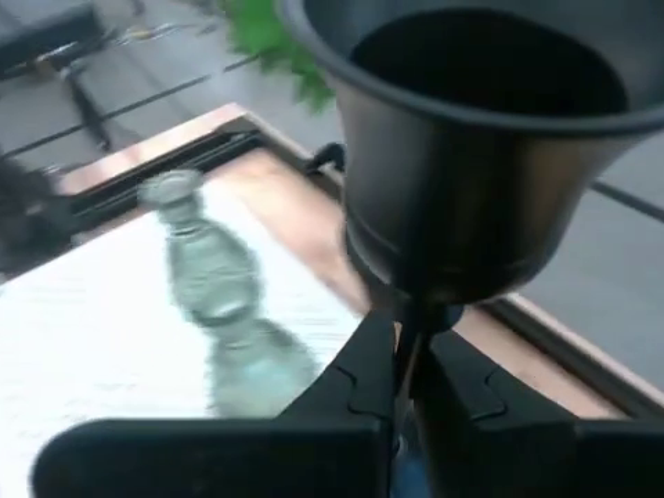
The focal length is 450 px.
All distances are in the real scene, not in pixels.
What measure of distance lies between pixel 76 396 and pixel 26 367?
2.06 inches

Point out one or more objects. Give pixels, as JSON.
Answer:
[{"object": "flared cup", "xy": [497, 118]}]

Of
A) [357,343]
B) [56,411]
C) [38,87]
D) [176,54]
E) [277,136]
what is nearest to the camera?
[357,343]

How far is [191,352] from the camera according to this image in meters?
0.314

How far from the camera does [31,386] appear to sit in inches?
12.20

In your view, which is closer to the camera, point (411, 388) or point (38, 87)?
point (411, 388)

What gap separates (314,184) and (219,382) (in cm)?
43.3

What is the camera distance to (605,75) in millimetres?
71

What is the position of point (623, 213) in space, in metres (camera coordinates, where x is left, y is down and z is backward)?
(-1.191, -0.145, -1.753)

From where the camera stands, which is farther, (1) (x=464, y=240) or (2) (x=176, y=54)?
(2) (x=176, y=54)

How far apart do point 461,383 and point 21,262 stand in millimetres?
708

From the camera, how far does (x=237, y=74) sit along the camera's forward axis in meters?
2.907

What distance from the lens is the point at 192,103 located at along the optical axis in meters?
2.691

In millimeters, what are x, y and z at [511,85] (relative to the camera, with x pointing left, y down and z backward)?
(-33, -30, -81)

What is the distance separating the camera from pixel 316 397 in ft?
0.209

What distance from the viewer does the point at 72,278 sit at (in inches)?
14.90

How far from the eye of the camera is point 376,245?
74 millimetres

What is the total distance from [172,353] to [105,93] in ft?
10.418
